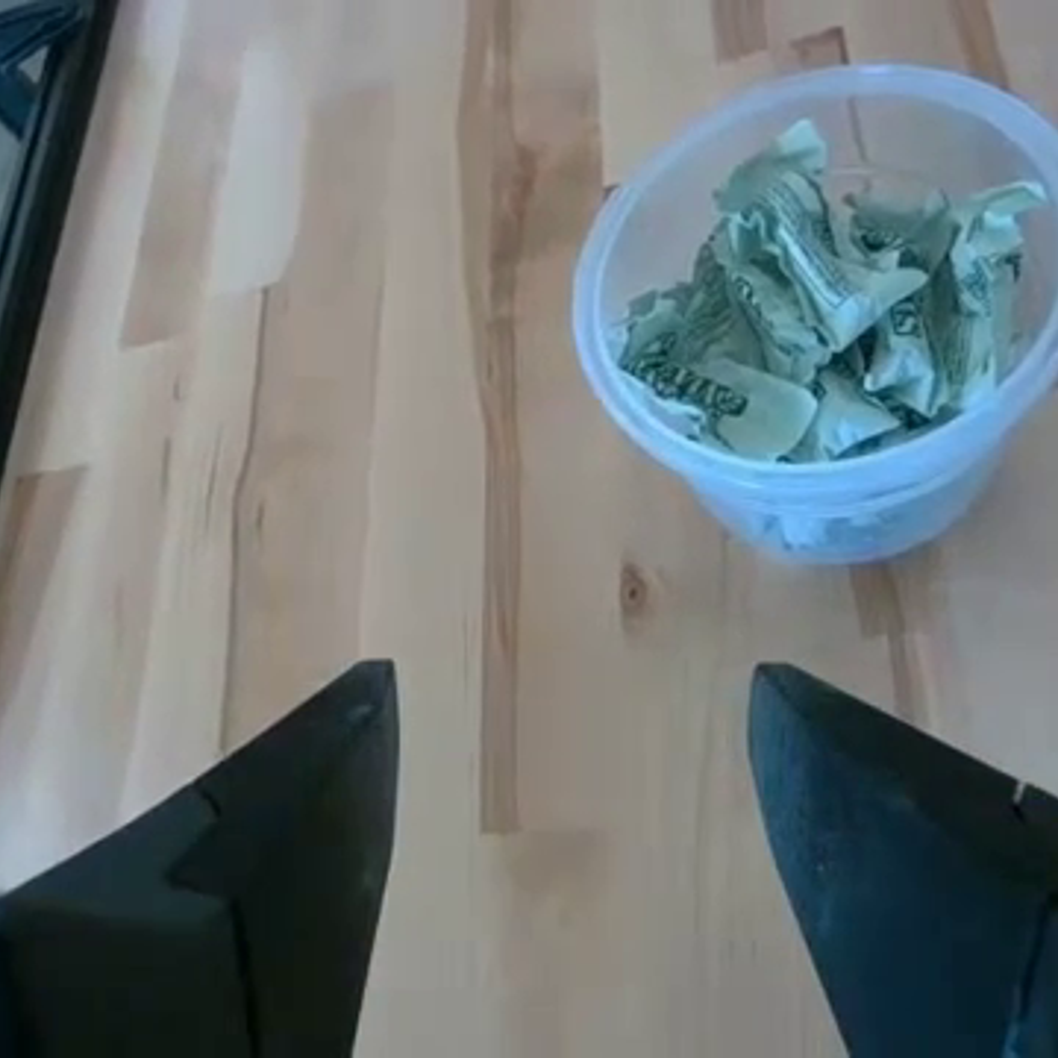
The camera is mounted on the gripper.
The real width of the translucent round cup is roughly 10 centimetres.
